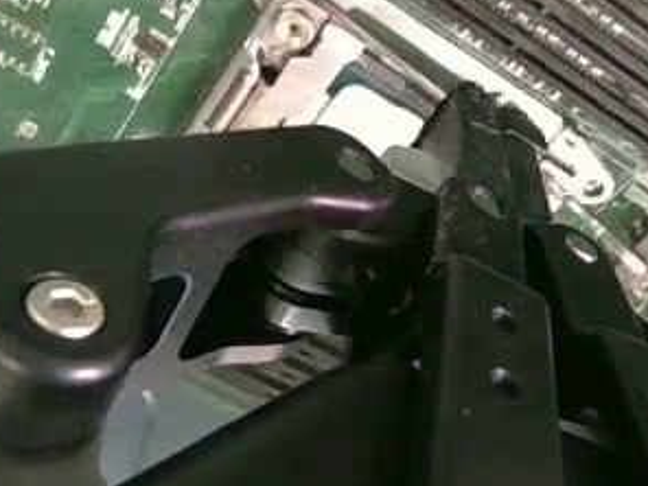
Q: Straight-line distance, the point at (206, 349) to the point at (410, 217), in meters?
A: 0.031
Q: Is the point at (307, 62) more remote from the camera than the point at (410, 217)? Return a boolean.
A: true
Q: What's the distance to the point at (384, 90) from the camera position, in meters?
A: 0.191
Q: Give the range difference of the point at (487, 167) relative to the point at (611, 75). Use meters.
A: -0.057
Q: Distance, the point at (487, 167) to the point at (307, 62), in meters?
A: 0.070
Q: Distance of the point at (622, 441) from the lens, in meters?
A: 0.086
